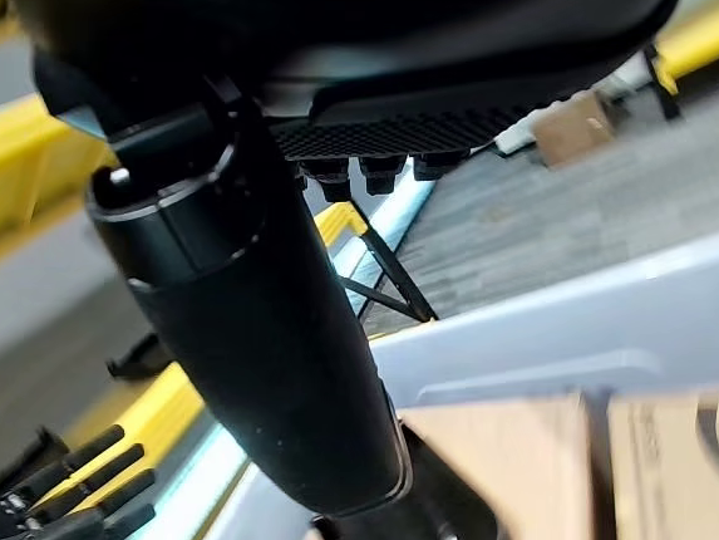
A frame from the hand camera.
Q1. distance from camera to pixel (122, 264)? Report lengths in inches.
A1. That's 2.0 inches.

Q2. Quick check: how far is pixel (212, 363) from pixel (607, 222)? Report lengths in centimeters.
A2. Best guess: 129.4 centimeters.

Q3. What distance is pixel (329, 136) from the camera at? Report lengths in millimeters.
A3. 65 millimeters.

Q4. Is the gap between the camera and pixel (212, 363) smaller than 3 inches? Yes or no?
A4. yes

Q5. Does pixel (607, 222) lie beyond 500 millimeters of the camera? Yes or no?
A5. yes

